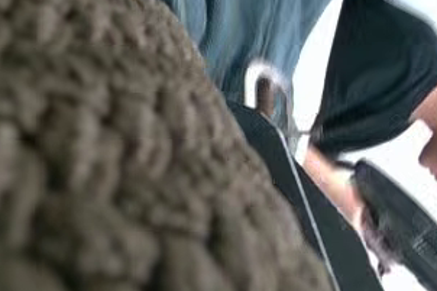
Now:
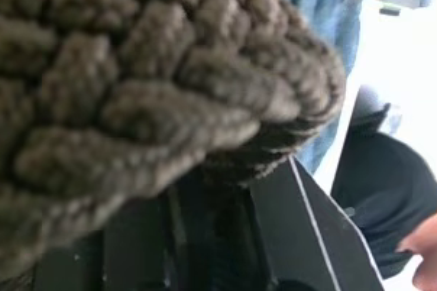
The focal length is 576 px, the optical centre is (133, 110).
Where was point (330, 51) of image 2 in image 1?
moved
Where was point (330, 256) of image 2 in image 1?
on the gripper
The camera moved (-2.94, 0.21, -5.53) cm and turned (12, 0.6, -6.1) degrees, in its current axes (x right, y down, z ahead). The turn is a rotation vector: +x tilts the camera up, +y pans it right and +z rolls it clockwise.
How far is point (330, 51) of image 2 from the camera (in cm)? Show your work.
In image 1: it moved, so can't triangulate
Depth ≈ 6.5 cm
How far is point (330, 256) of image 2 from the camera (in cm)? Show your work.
In image 1: it moves with the camera, so can't triangulate
Depth ≈ 6.2 cm
